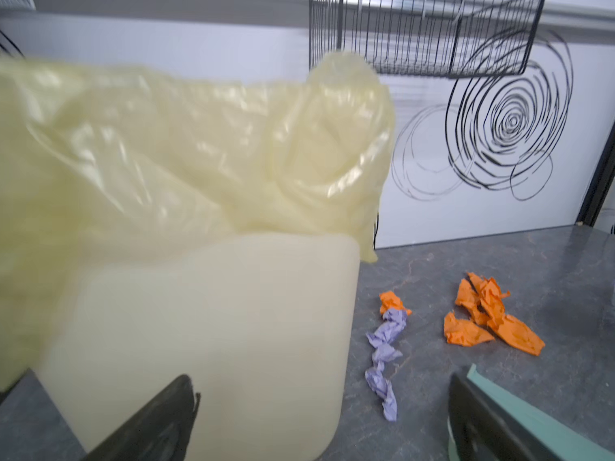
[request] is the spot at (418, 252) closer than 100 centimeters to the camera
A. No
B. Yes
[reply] B
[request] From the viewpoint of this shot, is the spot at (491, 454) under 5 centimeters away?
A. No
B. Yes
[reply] A
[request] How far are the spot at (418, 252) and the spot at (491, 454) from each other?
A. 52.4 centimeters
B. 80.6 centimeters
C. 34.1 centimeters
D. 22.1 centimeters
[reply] A
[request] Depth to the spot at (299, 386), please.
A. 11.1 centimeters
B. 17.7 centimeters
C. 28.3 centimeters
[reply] B
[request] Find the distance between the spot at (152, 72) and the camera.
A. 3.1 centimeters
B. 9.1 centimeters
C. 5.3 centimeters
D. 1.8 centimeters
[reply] B
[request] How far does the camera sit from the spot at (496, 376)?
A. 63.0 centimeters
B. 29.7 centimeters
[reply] B
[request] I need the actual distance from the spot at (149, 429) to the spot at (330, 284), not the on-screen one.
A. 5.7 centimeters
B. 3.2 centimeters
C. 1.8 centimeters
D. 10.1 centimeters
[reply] D
